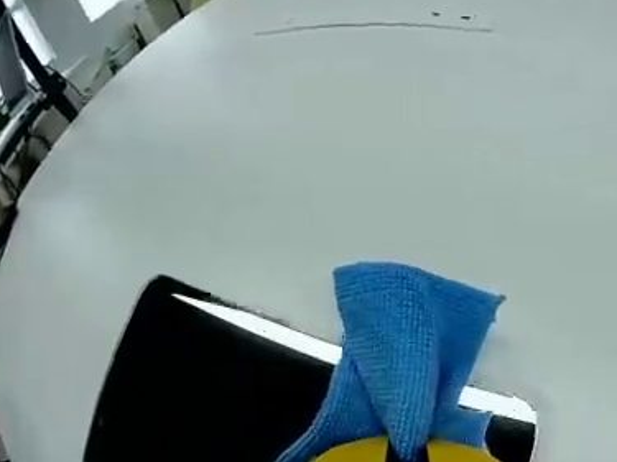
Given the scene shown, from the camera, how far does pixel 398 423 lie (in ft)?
0.297

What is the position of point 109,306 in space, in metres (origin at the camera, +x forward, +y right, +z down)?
(0.222, -0.150, 0.048)

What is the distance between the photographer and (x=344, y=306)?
0.400ft

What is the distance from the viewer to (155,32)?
11.284 feet

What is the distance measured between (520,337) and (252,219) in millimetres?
163

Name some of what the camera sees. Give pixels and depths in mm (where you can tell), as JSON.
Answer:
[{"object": "white table", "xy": [501, 148], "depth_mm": 186}, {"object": "mirror", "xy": [221, 413]}]

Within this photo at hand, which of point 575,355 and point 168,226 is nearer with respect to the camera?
point 575,355

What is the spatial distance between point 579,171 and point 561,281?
8.1cm

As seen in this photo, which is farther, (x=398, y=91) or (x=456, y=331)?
(x=398, y=91)

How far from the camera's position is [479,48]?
262 millimetres

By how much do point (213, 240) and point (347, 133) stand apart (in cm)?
11.3

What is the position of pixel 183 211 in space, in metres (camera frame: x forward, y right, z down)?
(0.244, -0.092, -0.017)

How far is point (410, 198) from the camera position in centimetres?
18.5

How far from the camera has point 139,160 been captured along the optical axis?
12.65 inches

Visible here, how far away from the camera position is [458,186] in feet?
0.588

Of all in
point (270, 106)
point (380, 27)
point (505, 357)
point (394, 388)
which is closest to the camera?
point (394, 388)

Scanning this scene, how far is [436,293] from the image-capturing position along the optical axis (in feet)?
0.366

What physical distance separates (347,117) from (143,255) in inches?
6.96
